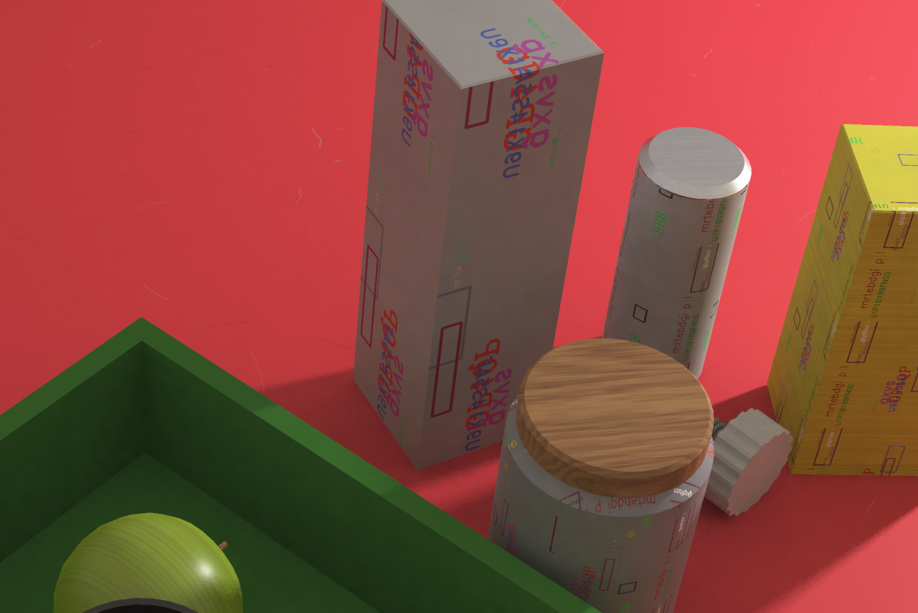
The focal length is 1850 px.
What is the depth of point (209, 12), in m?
1.146
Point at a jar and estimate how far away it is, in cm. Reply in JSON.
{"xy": [605, 473], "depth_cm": 71.1}
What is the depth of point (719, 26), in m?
1.188
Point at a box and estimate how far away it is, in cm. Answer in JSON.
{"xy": [468, 212], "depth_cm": 77.7}
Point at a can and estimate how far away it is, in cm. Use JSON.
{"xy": [678, 242], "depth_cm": 85.9}
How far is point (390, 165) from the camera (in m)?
0.808
